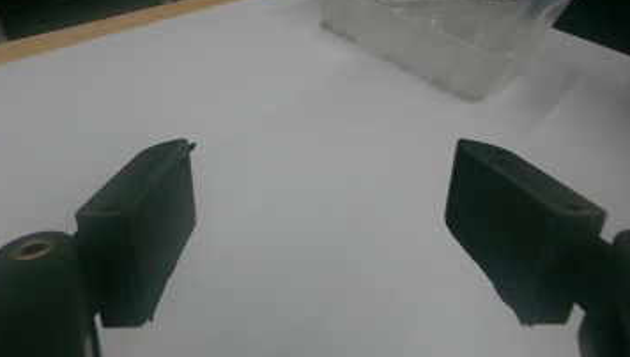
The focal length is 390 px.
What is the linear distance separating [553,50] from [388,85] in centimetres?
27.0

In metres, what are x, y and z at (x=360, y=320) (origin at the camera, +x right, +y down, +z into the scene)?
(0.024, 0.077, 0.210)

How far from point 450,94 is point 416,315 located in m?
0.25

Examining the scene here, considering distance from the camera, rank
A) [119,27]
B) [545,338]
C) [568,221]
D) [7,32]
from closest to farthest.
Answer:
[568,221]
[545,338]
[119,27]
[7,32]

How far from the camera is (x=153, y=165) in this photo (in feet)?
0.28

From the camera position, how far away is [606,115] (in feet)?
1.32

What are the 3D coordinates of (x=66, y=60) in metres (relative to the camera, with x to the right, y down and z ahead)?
(-0.229, -0.108, 0.339)

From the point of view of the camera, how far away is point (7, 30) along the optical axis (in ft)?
4.99

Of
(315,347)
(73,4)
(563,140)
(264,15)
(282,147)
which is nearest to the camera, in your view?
(315,347)

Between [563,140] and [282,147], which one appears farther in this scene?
[563,140]

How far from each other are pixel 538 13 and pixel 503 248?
0.43 m

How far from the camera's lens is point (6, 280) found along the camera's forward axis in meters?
0.06

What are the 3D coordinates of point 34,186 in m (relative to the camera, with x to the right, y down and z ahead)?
(-0.182, 0.005, 0.239)

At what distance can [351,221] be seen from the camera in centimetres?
25.8

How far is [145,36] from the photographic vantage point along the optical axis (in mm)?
392

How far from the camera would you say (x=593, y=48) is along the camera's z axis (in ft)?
1.73

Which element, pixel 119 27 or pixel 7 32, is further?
pixel 7 32

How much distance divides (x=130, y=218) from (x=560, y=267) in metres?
0.08

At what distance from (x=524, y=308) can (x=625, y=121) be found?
1.402 feet

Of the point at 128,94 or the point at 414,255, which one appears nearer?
the point at 414,255

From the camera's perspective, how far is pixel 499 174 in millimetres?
87

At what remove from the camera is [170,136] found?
290 millimetres

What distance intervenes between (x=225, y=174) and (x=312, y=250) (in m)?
0.09
